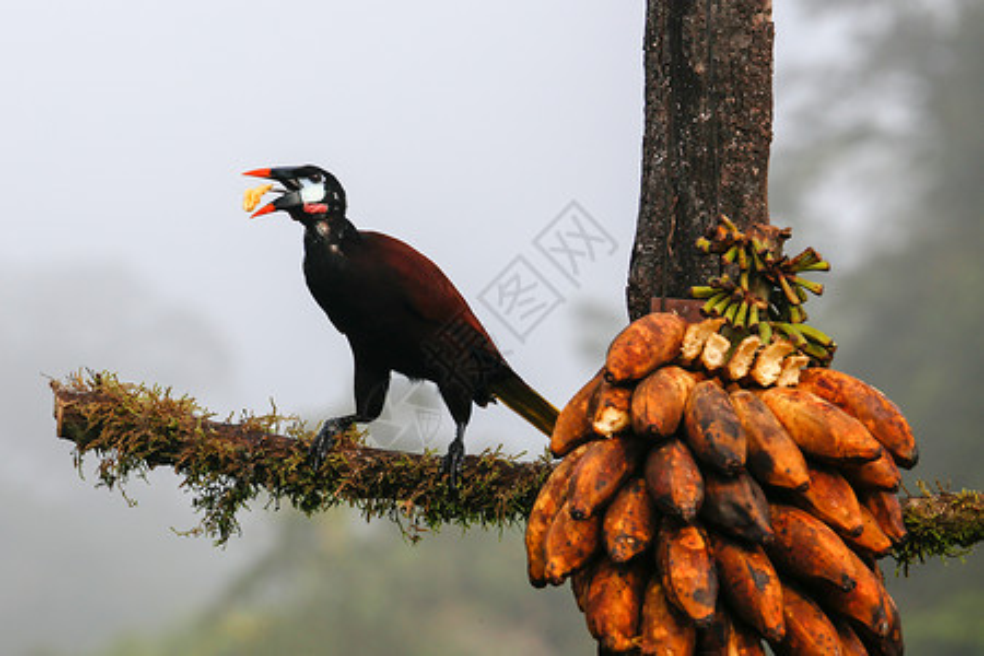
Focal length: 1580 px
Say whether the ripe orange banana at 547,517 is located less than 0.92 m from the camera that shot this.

no

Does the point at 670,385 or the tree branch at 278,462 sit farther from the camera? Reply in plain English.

The tree branch at 278,462 is farther.

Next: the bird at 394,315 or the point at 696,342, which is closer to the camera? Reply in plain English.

I'd say the point at 696,342.

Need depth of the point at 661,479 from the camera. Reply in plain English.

1.32 m, roughly.

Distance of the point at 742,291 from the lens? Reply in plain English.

1.45 m, roughly.

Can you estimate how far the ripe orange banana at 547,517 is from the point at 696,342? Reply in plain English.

0.21 m or so.

